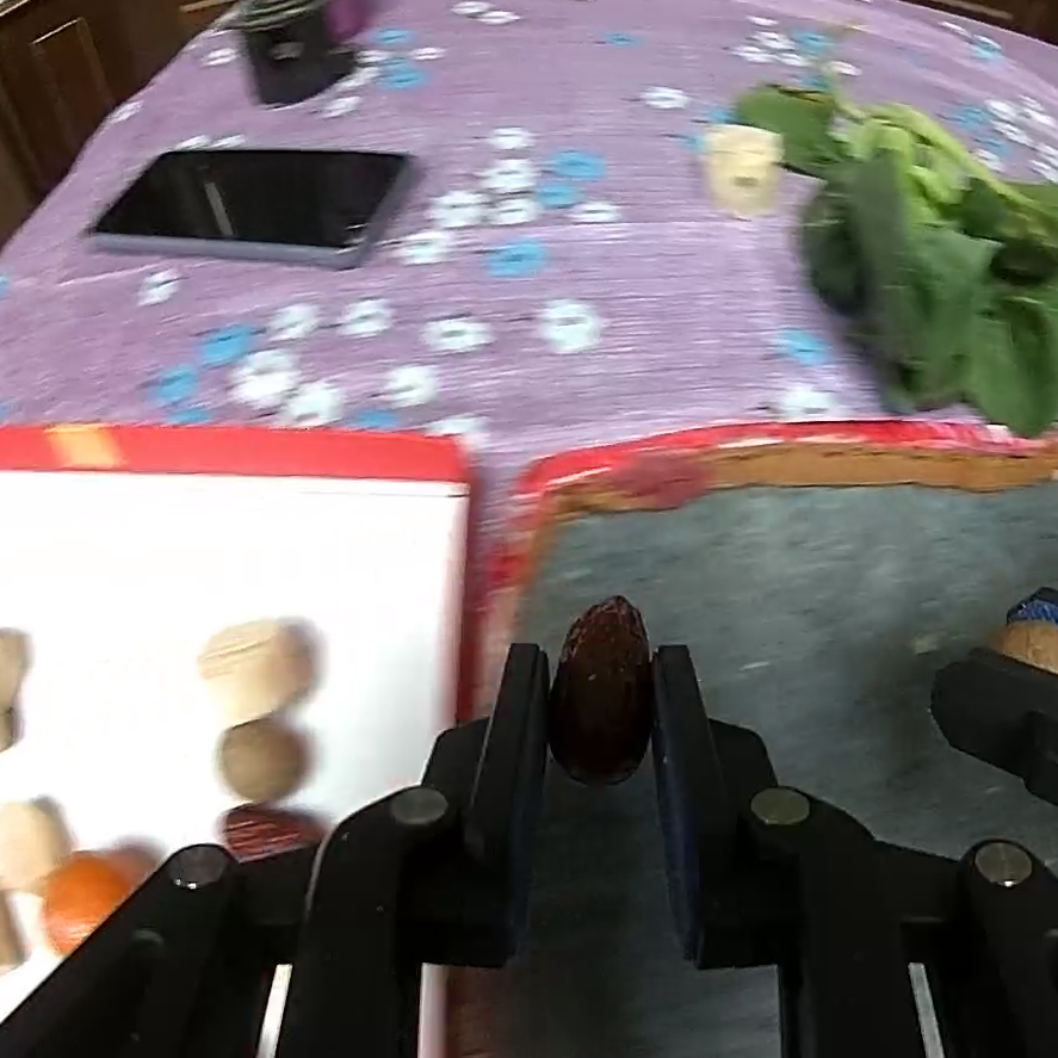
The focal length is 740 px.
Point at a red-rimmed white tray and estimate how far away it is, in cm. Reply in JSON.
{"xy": [166, 452], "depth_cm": 20.4}
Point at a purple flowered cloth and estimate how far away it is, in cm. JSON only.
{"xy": [607, 243], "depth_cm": 28.8}
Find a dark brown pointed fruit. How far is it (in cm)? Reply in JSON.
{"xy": [598, 705], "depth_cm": 11.4}
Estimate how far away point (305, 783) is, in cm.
16.7
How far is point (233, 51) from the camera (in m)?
0.403
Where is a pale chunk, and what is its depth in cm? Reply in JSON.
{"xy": [744, 172], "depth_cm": 28.7}
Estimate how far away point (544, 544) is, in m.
0.202
